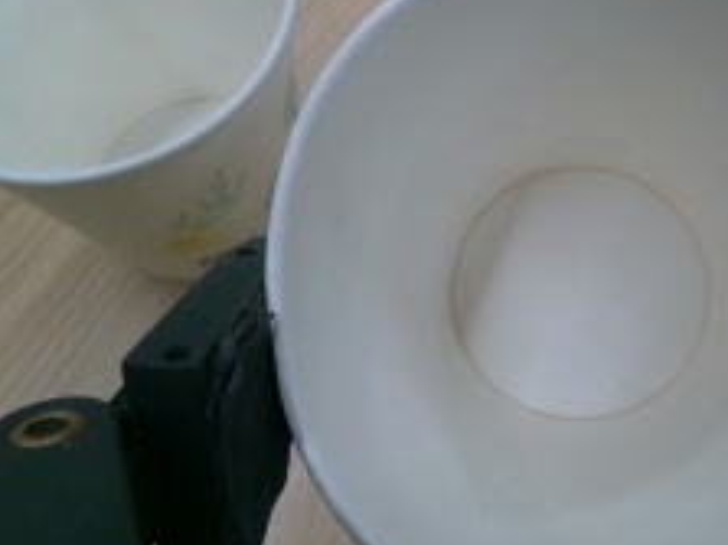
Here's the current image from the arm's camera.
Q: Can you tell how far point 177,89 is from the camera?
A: roughly 20.3 centimetres
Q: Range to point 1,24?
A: roughly 15.4 centimetres
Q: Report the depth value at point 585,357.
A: roughly 11.5 centimetres
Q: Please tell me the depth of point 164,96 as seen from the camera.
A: roughly 20.6 centimetres
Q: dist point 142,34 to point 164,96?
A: roughly 2.8 centimetres
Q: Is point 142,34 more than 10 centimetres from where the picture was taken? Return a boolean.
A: true
